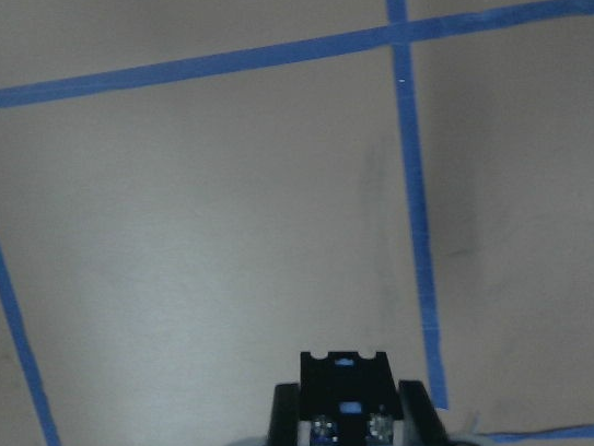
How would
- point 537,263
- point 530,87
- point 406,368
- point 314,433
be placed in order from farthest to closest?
point 406,368
point 537,263
point 530,87
point 314,433

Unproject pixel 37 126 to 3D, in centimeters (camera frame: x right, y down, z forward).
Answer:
(-13.9, -5.2, 27.7)

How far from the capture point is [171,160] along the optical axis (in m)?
0.276

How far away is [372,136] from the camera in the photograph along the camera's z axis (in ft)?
0.874

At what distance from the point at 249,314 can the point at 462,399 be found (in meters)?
0.137

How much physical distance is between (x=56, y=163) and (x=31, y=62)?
0.174ft

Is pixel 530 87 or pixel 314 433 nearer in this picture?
pixel 314 433

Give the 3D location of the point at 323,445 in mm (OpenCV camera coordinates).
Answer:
(7, 62, 139)

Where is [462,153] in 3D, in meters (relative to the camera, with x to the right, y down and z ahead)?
(0.087, -0.037, 0.266)

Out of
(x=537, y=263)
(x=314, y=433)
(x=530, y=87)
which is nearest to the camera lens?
(x=314, y=433)

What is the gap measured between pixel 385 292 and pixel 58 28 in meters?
0.222

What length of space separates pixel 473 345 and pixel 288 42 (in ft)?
0.648

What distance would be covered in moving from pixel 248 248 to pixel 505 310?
15.0 cm

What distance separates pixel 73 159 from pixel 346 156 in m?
0.148

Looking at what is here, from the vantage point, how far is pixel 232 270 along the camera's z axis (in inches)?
11.40

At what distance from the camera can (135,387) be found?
312mm

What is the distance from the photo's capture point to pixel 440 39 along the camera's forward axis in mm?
253

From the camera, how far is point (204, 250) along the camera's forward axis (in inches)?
11.33

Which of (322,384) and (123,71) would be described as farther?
(123,71)

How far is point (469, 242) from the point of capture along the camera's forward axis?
277mm

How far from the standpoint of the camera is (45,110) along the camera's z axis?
27.4 cm

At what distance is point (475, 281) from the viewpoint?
28.2 centimetres

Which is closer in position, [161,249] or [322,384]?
[322,384]
